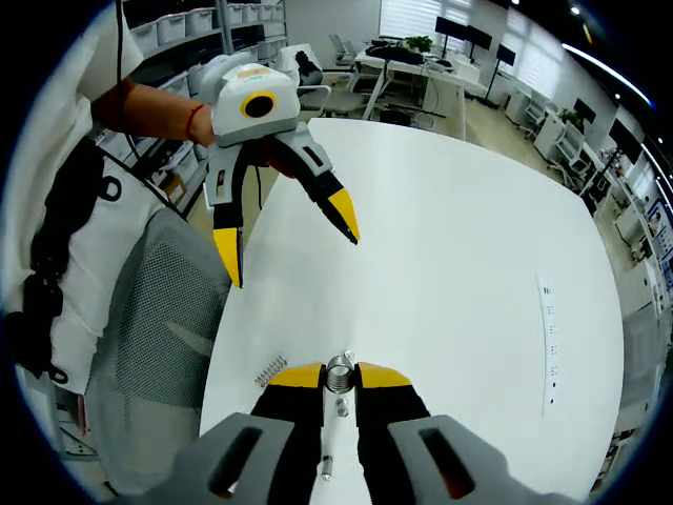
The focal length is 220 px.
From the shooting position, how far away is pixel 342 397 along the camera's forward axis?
9.72 inches

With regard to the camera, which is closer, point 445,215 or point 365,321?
point 365,321

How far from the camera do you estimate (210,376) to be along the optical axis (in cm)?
24.9

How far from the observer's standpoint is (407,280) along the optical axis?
1.071 ft

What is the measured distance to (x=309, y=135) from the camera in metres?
0.186

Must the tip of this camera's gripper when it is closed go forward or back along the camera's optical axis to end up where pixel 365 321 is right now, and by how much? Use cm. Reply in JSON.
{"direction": "forward", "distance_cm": 17.2}

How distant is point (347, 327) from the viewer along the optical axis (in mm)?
293

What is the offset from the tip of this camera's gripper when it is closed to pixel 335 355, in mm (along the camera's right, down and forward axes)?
(-10, 64, 149)

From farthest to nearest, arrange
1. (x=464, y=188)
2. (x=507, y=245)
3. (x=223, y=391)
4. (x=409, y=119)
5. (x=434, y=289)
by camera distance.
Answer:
1. (x=409, y=119)
2. (x=464, y=188)
3. (x=507, y=245)
4. (x=434, y=289)
5. (x=223, y=391)

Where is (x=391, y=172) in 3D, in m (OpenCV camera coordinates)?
(0.111, -0.192, 0.447)

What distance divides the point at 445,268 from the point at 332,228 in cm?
20.0

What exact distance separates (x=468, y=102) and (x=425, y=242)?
426.5 cm

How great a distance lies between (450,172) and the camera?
0.461 meters

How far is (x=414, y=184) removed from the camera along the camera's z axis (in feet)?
1.414

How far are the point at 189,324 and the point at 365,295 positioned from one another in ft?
0.910

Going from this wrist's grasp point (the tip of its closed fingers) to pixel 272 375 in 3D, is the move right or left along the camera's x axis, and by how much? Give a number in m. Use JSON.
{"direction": "left", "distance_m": 0.095}

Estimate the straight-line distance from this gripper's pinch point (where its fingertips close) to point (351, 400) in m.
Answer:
0.167

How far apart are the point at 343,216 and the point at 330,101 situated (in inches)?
67.26

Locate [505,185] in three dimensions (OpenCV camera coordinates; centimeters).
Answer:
(44.8, -20.3, 45.6)

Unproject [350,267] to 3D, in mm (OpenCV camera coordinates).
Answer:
(15, 11, 336)

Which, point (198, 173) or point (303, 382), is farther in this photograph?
point (198, 173)

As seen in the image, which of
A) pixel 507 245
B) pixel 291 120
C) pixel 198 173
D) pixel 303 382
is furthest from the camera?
pixel 198 173

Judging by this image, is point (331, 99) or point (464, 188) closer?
point (464, 188)

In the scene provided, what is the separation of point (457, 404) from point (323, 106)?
5.858 feet

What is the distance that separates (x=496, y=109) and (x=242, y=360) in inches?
207.23

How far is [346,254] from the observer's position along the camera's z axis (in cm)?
34.8

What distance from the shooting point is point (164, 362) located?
0.224 metres
